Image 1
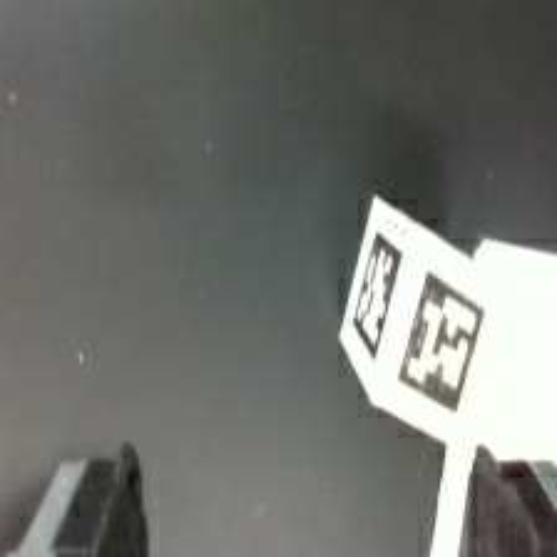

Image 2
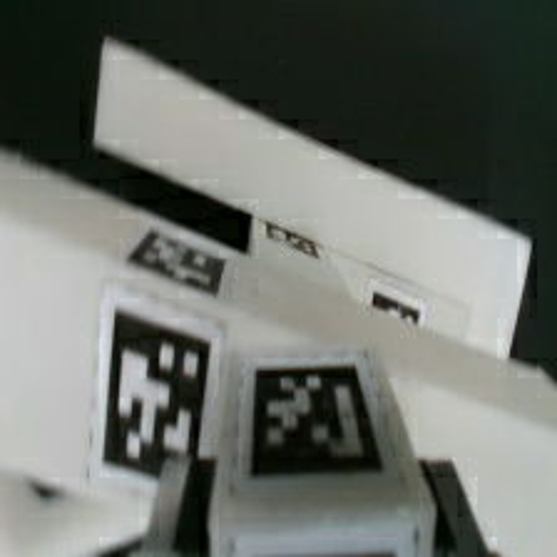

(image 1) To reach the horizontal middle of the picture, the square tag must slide left.
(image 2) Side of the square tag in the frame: left.
